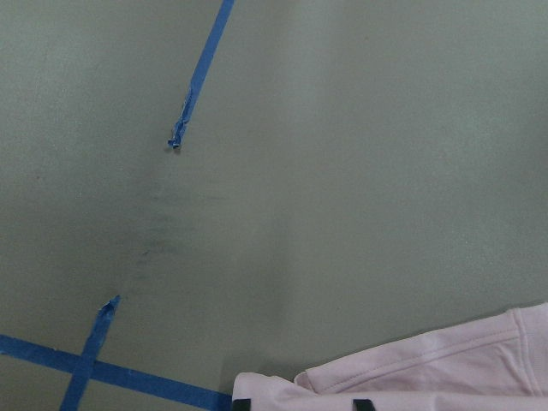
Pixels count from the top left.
A string stretched from point (276, 322) to point (355, 107) would measure 169 mm.
The distance between the lens and point (181, 36) is 326 mm.
The distance from point (23, 192) to point (218, 319) is 160 mm.
In this image, the depth of point (276, 322) is roughly 240 mm.
The 3D distance between point (302, 199) and point (234, 106) comes to 91 mm.
Between point (218, 319) and point (234, 106), the one closer to the camera is point (218, 319).
